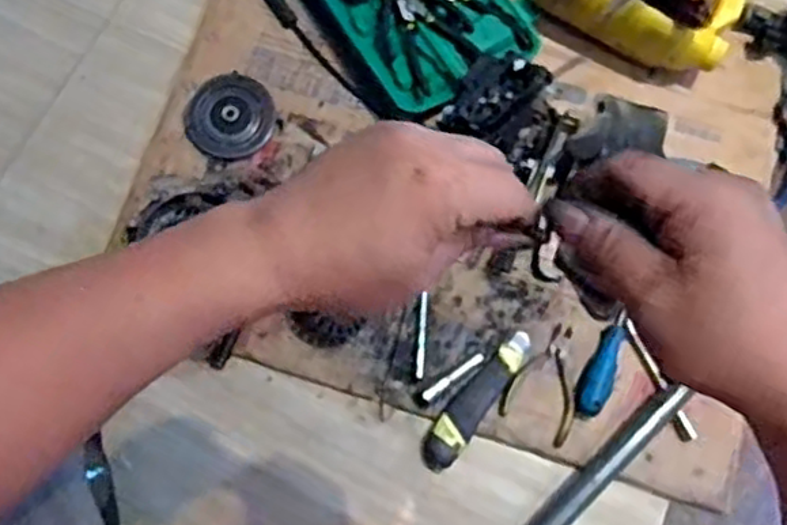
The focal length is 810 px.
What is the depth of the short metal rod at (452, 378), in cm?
85.1
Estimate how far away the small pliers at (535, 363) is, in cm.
86.2
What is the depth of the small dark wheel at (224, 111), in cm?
97.5
